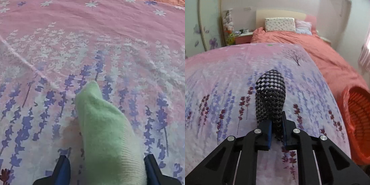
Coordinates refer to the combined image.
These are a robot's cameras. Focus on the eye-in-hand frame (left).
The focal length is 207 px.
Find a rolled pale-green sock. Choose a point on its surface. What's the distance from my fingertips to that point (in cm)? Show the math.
Where the fingertips would meet: at (106, 168), depth ~ 13.1 cm
Rolled pale-green sock: at (108, 143), depth ~ 10.3 cm
Ahead = object depth - fingertip depth = 10.3 - 13.1 = -2.8 cm
Right of the fingertips ~ 0.1 cm
Down from the fingertips ~ -2.0 cm
Straight-line distance = sqrt(ahead**2 + right**2 + down**2) = sqrt((-2.8)**2 + 0.1**2 + (-2.0)**2) = 3.4 cm
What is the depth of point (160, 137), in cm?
14.4
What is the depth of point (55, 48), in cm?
20.7
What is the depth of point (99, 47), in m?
0.210
